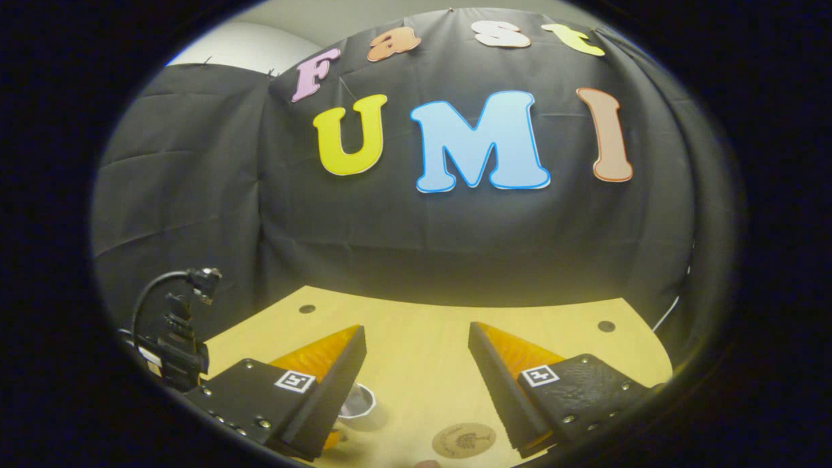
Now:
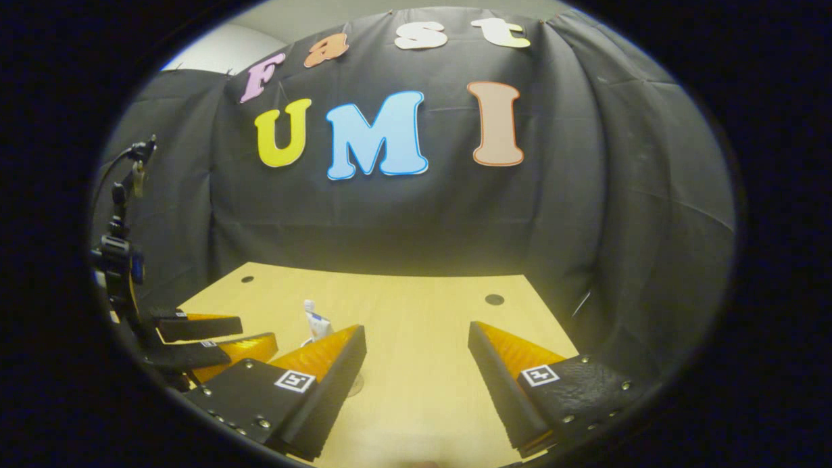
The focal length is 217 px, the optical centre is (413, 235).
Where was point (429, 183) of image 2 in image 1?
[550, 200]
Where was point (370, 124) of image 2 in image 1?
[472, 125]
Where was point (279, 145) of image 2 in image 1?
[347, 150]
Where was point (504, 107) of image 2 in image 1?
[611, 117]
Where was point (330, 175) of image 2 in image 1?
[421, 187]
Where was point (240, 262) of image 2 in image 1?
[295, 286]
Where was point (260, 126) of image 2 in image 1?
[321, 126]
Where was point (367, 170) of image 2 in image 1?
[472, 181]
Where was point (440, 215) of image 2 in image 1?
[559, 237]
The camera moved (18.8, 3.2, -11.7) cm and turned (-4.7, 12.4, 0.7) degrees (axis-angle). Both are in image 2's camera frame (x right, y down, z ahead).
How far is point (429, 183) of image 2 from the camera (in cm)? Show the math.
In image 1: (550, 200)
Lens distortion: too large to triangulate
Depth: about 63.7 cm
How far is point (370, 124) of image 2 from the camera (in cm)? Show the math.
In image 1: (472, 125)
Lens distortion: too large to triangulate
Depth: about 62.5 cm
